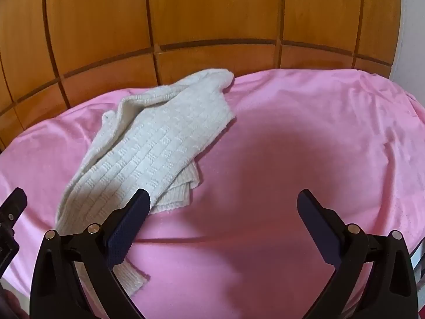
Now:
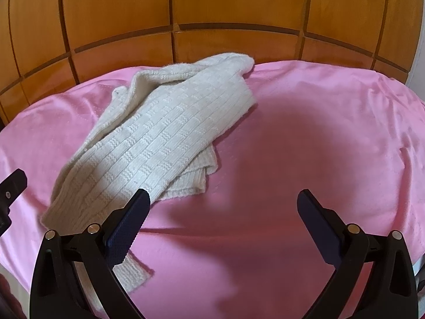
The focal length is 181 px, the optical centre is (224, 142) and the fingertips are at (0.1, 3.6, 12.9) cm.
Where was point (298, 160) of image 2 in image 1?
[278, 168]
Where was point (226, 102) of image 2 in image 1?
[206, 119]
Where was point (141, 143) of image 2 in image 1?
[130, 164]
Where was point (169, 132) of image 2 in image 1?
[154, 153]
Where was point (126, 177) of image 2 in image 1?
[120, 196]
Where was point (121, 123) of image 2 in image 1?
[112, 147]
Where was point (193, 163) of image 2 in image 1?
[177, 179]
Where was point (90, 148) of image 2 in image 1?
[87, 172]
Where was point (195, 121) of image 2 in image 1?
[177, 141]
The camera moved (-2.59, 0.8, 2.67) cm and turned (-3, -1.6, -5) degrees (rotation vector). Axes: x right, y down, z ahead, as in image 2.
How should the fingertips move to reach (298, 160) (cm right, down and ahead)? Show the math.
Same point in image 1: (278, 168)
Lens distortion: too large to triangulate
Depth by eye ~ 28.5 cm
Right of the camera ~ 12.4 cm
Down from the camera ~ 3.1 cm
From the fingertips = (right, down, depth) - fingertips = (12.4, 3.1, 28.5) - (0.1, 3.6, 12.9) = (12.3, -0.5, 15.6) cm
Would the fingertips close on that exact spot? no
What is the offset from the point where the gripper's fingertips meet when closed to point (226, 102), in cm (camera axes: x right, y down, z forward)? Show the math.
Same point in image 1: (206, 119)
Lens distortion: small
Corrected for the turn = (206, 119) rotated by (3, 1.6, 5) degrees = (213, 108)
Disparity in x = 213 - 226 = -13 px
Pixels from centre = 213 - 224 = -11 px
Depth = (focal length * move right - pixels from centre * move ahead) / disparity = (181 * (-2.59) - (-11) * 2.67) / (-13) = (-468.79 - (-29.37)) / (-13) = -439.42 / (-13) = 33.8 cm
Right of the camera ~ 0.5 cm
Down from the camera ~ -7.6 cm
From the fingertips = (right, down, depth) - fingertips = (0.5, -7.6, 33.8) - (0.1, 3.6, 12.9) = (0.4, -11.2, 20.9) cm
Would the fingertips close on that exact spot? no
